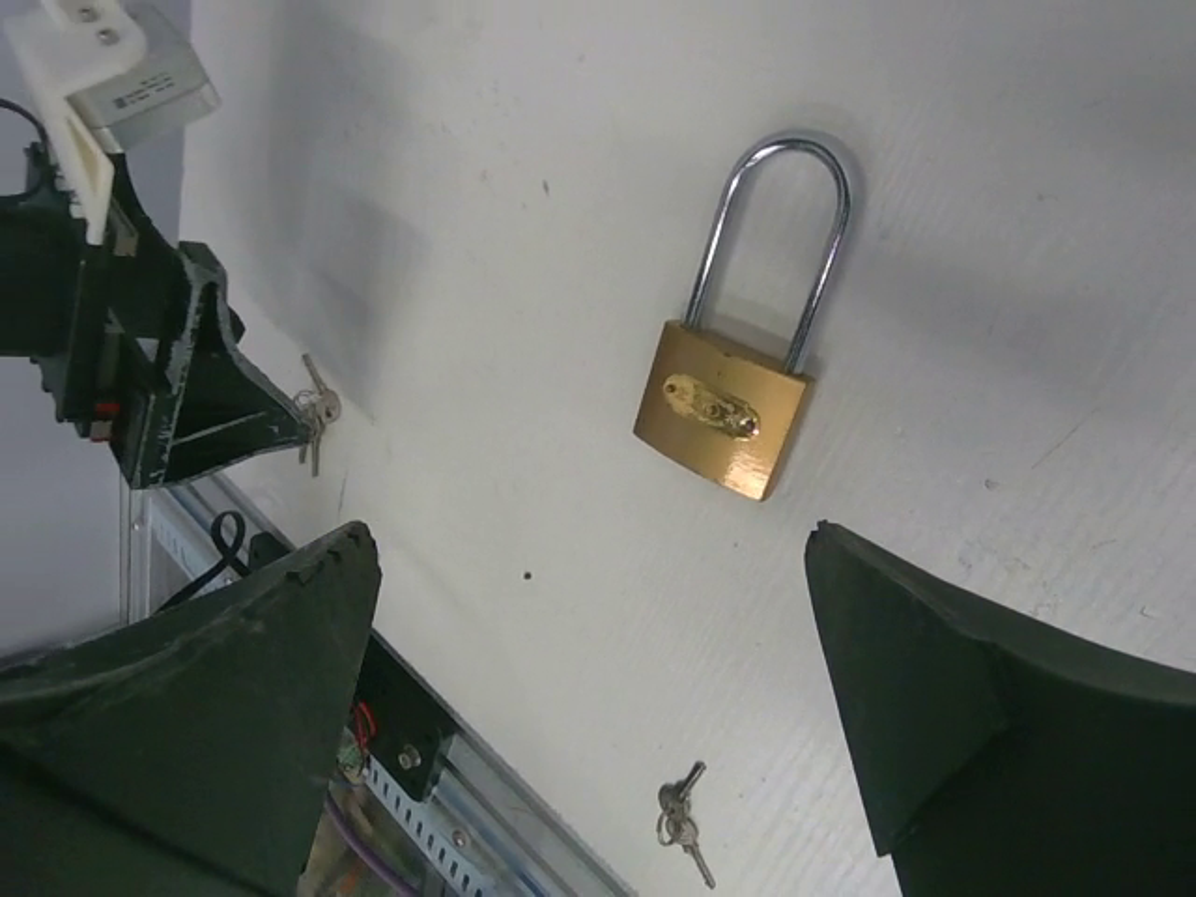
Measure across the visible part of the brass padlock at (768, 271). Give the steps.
Real span ≈ 11.3 cm
Edge pixels: (694, 472), (817, 143)
Span in the image = √((817 - 694)² + (472 - 143)²) = 351 px
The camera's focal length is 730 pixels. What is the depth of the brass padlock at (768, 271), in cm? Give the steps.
Depth = focal length · real span / span in the image = 730 · 11.3 / 351 = 23.5 cm
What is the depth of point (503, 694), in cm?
36.8
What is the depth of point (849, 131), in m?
0.22
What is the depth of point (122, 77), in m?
0.23
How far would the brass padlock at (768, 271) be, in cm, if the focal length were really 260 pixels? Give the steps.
Depth = focal length · real span / span in the image = 260 · 11.3 / 351 = 8.4 cm
